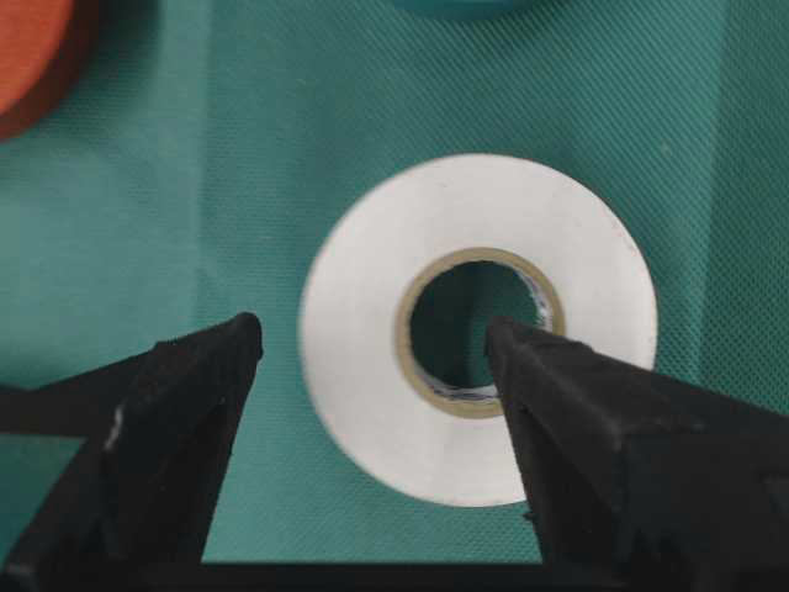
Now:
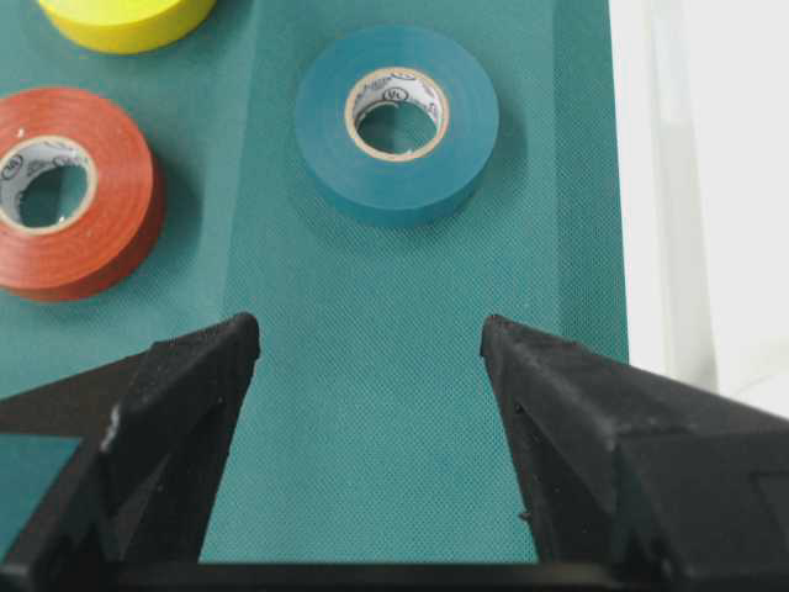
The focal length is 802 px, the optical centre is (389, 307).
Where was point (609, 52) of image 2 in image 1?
out of view
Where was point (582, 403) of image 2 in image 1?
on the gripper
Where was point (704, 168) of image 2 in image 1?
out of view
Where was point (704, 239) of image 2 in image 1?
out of view
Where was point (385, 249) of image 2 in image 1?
[450, 58]
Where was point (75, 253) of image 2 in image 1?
out of view
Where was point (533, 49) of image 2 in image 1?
out of view
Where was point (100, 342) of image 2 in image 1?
[30, 213]
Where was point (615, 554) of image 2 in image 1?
on the gripper
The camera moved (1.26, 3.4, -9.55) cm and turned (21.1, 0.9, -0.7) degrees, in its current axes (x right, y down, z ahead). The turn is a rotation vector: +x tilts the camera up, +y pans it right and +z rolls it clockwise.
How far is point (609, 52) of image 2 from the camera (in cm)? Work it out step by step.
Same point in image 1: out of view, so can't triangulate
Depth by eye ≈ 30.9 cm
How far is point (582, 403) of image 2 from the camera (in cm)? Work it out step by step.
Same point in image 1: it moves with the camera, so can't triangulate
Depth by eye ≈ 10.2 cm
